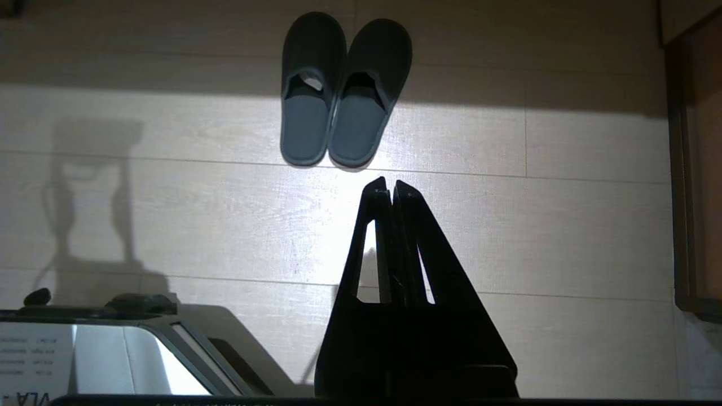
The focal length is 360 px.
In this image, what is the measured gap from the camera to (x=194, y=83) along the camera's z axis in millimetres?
646

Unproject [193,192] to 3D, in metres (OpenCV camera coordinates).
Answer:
(-0.289, -0.018, 0.618)

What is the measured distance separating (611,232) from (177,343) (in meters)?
0.656

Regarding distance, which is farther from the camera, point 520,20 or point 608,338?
point 520,20

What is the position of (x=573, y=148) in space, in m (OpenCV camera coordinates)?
(0.362, -0.094, 0.627)

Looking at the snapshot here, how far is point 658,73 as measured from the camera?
25.39 inches

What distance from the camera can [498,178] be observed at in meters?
0.620

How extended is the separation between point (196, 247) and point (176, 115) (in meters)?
0.235

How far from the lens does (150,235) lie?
606 millimetres

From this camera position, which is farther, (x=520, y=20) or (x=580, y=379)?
(x=520, y=20)

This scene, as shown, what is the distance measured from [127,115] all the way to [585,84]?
814 mm

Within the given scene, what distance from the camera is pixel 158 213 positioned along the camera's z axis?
0.612m

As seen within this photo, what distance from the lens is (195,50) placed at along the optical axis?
654 mm

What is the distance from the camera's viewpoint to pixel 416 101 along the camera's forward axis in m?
0.641

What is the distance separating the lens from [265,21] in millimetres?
662

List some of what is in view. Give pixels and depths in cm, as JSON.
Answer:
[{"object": "slippers", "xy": [344, 91], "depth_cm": 62.5}]

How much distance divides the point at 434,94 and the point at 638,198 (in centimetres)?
38.9
